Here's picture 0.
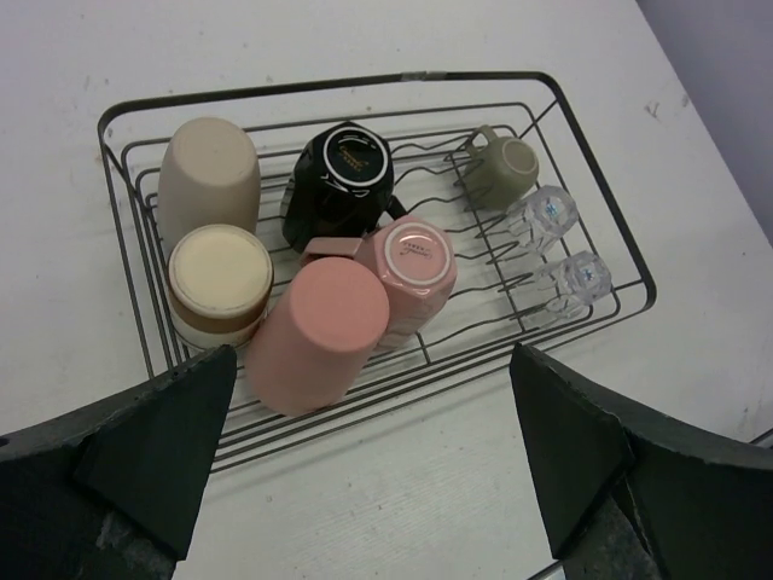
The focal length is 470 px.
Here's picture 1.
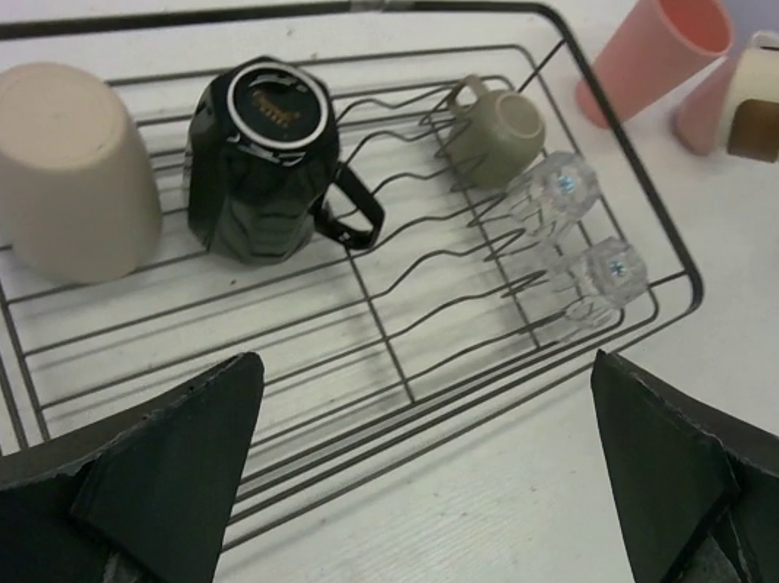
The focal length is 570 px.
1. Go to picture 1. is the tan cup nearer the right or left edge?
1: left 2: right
1
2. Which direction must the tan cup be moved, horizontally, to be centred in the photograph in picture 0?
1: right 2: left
1
